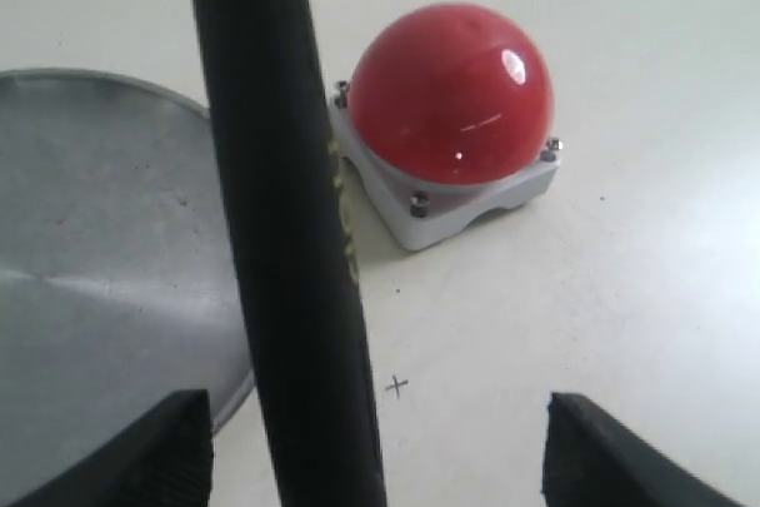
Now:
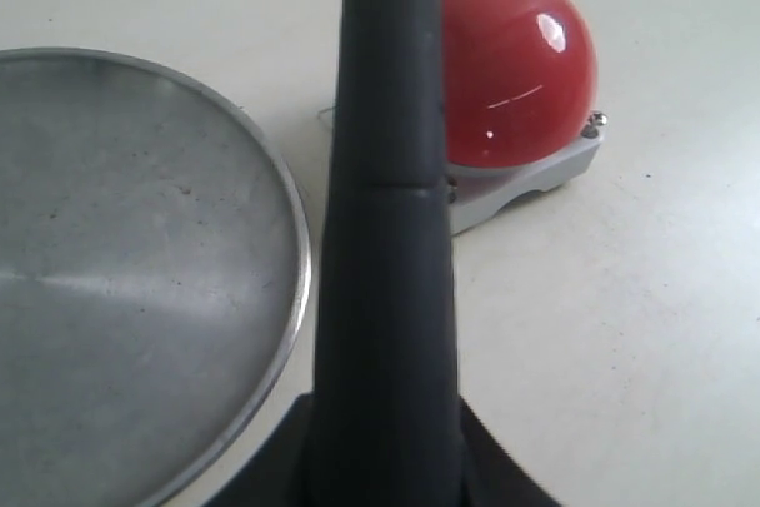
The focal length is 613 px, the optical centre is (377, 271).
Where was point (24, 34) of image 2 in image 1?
[33, 56]
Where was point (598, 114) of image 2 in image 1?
[555, 140]
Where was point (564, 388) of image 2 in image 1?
[523, 385]
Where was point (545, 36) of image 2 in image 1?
[508, 70]
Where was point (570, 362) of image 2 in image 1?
[529, 362]
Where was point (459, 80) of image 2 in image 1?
[431, 108]
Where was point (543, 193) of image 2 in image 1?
[507, 211]
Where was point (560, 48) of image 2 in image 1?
[521, 80]
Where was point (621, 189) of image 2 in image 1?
[578, 210]
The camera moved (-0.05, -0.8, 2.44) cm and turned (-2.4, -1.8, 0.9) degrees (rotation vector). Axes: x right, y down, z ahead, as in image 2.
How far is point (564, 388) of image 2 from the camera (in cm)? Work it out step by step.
Match in image 1: (523, 385)
Lens distortion: small
Without the rotation = (523, 385) rotated by (2.4, 1.8, -0.9) degrees = (544, 357)
Disparity in y = 357 − 388 = -31 px
Pixels from centre = 357 − 271 = 86 px
Depth = (focal length × move down − pixels from centre × move ahead) ÷ disparity = (613 × (-0.8) − 86 × 2.44) ÷ (-31) = (-490.4 − 209.84) ÷ (-31) = -700.24 ÷ (-31) = 22.6 cm
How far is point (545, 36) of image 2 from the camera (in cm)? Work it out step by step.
Match in image 1: (508, 70)
Lens distortion: small
Without the rotation = (508, 70) rotated by (2.4, 1.8, -0.9) degrees = (527, 37)
Disparity in x = 527 − 545 = -18 px
Pixels from centre = 527 − 377 = 150 px
Depth = (focal length × move right − pixels from centre × move ahead) ÷ disparity = (613 × (-0.05) − 150 × 2.44) ÷ (-18) = (-30.65 − 366) ÷ (-18) = -396.65 ÷ (-18) = 22.0 cm
